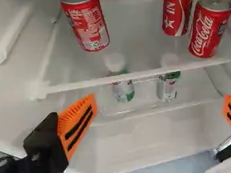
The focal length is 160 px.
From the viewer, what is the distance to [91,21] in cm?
27.3

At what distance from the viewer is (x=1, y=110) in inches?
9.66

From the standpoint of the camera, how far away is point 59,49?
0.39 m

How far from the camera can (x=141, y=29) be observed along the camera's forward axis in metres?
0.46

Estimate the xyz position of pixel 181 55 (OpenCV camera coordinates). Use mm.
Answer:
(144, -65, 326)

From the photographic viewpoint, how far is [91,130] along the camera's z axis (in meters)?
0.58

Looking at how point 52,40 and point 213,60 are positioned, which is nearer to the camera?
point 213,60

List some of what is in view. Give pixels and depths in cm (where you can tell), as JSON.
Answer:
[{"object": "red can", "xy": [85, 22], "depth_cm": 27.2}, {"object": "shelf", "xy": [140, 74]}]

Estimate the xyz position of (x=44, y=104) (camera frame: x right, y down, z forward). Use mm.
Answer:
(-120, 30, 335)

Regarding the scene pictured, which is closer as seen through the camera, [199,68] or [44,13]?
[44,13]

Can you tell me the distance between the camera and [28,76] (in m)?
0.30

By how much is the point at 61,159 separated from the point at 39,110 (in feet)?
0.66

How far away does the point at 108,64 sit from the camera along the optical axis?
1.160 feet

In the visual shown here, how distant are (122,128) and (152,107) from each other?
0.20 m

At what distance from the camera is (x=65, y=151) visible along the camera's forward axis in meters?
0.14

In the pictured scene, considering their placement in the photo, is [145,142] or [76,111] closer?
[76,111]

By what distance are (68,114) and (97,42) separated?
183 millimetres

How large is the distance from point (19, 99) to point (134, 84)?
25.3 centimetres
